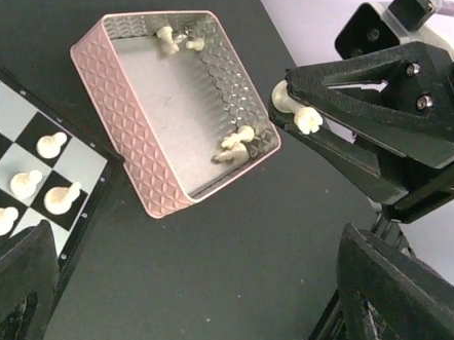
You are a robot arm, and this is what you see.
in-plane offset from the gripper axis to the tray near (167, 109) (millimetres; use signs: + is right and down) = -33, 101
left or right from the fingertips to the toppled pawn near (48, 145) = left
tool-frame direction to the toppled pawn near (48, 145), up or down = down
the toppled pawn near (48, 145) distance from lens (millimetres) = 274
